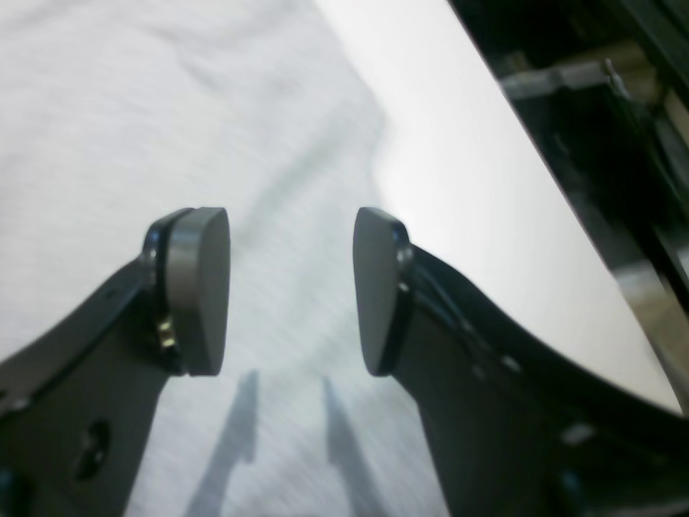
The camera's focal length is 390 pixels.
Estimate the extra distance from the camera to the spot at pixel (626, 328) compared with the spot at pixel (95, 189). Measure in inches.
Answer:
around 2.7 inches
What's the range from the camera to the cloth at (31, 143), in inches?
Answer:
around 10.0 inches
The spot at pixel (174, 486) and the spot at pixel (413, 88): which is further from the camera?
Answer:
the spot at pixel (413, 88)
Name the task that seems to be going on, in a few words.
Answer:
Handling a piece of cloth, perhaps to fold it
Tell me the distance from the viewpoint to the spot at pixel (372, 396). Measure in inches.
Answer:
around 9.9 inches
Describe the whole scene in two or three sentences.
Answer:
Two dark gripper fingers reach in from the bottom left and right, over a pale grey piece of fabric. The fabric lies on a white surface whose edge runs diagonally down the right side. Beyond that edge is a dark, blurry background.
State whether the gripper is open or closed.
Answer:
The gripper is open, with a gap between its two fingers.
